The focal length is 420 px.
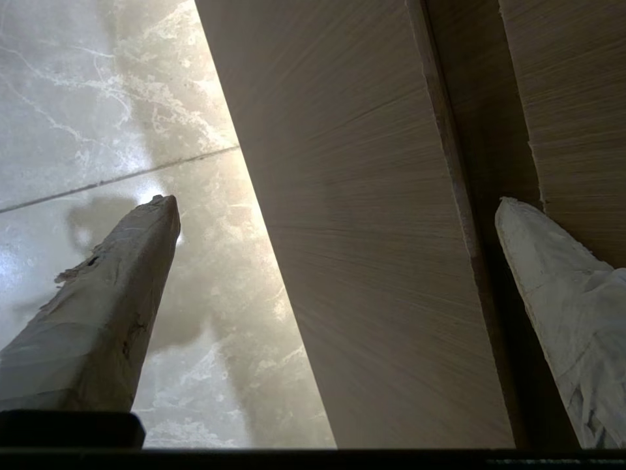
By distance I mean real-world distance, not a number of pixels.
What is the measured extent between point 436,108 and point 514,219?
0.05m

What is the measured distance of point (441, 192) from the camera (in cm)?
14.7

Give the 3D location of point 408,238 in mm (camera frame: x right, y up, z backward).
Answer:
(38, -1, -168)

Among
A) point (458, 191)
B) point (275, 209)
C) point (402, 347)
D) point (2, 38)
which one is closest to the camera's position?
point (458, 191)

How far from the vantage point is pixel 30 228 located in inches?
19.36

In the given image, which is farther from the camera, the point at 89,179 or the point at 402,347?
the point at 89,179

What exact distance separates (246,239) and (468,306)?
46.3 cm

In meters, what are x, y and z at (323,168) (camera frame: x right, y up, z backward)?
(0.005, 0.035, -0.219)

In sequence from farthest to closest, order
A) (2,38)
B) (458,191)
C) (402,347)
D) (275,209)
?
(2,38) > (275,209) > (402,347) > (458,191)

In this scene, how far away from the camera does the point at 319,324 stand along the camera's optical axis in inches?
12.17

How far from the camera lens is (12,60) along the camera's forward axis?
486 mm

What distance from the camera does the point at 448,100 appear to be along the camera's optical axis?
0.467ft

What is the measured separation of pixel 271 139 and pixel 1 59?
1.362ft

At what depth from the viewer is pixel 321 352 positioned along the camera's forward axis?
329 mm

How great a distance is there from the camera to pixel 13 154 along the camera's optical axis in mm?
486

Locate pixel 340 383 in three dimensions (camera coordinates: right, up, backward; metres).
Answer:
(0.020, -0.107, -0.303)

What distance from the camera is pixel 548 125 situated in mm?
111

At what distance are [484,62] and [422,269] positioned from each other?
0.08 meters

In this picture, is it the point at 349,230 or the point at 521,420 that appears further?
the point at 349,230

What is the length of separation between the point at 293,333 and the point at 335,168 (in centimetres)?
44.0

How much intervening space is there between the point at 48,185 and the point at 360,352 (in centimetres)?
44.8

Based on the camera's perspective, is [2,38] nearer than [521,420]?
No

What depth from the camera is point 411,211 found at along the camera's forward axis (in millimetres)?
162
